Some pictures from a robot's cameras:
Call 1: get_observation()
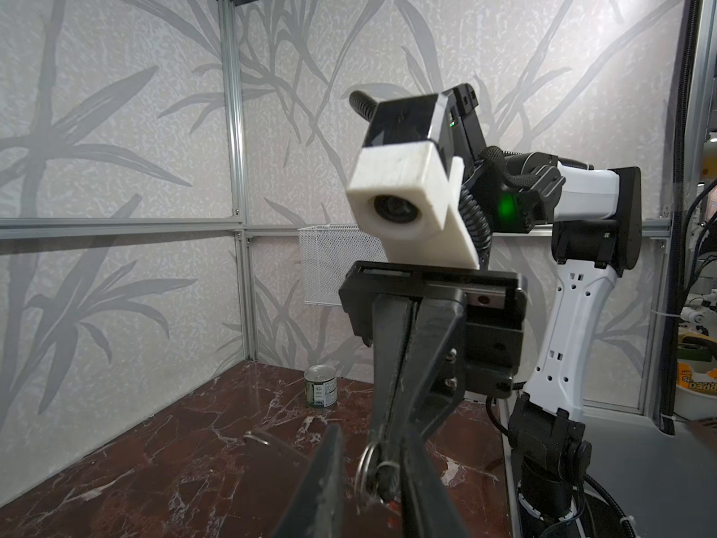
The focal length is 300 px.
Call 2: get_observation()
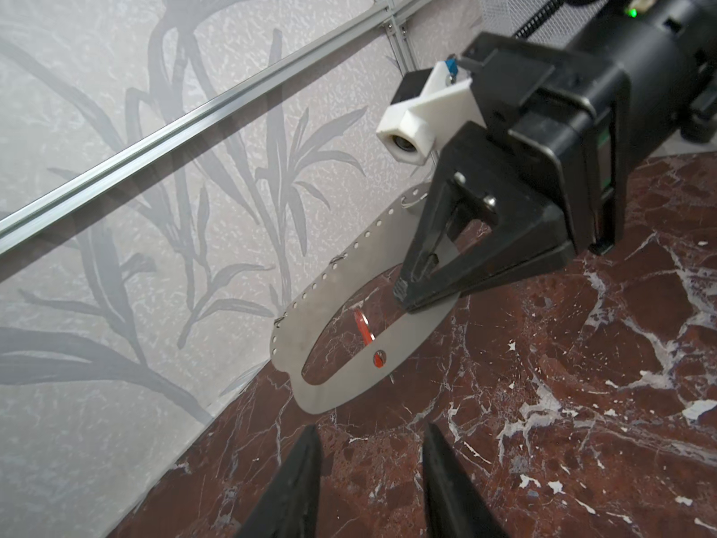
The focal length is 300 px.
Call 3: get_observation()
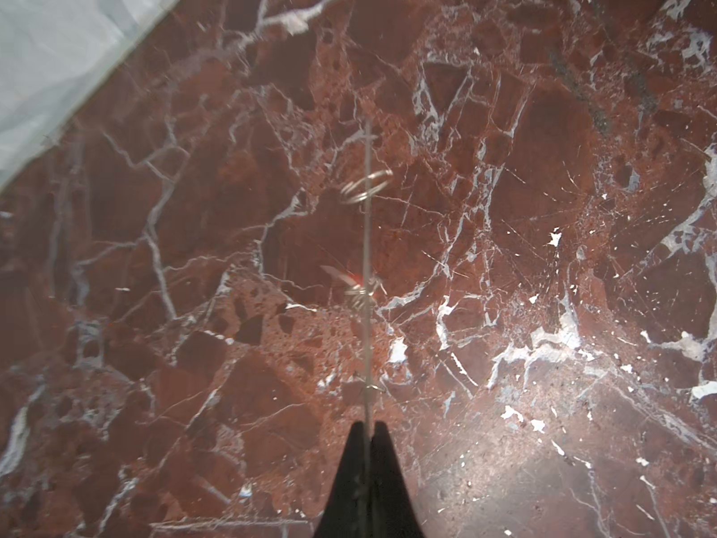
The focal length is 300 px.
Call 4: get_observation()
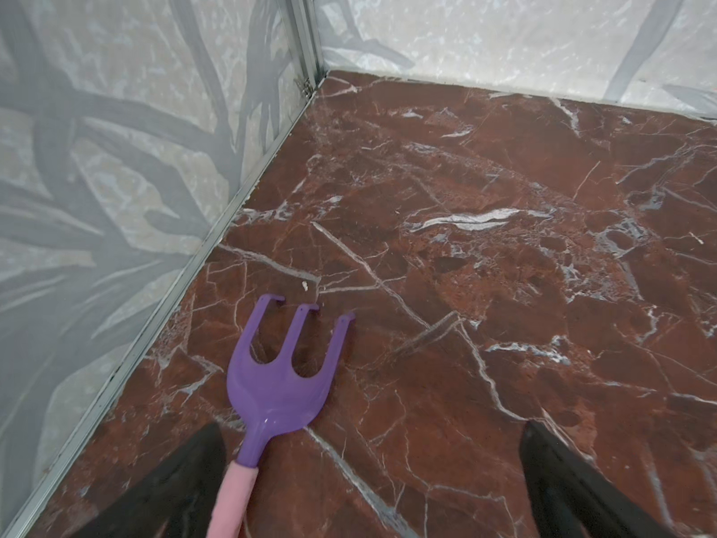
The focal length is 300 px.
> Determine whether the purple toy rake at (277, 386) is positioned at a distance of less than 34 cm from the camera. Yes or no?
yes
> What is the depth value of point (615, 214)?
about 25.4 cm
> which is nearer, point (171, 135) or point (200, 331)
point (200, 331)
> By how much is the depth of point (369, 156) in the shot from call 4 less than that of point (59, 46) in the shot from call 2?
10.4 cm
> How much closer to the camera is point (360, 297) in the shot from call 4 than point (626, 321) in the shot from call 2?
7.3 cm
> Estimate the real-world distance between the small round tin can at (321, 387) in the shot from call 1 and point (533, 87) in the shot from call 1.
about 75.3 cm
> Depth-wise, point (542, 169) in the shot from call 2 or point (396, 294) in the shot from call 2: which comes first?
point (542, 169) in the shot from call 2
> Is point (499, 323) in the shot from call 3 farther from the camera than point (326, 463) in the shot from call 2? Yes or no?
no
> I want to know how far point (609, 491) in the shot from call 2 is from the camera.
about 23.4 cm
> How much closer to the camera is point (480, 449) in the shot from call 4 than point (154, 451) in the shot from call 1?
38.3 cm
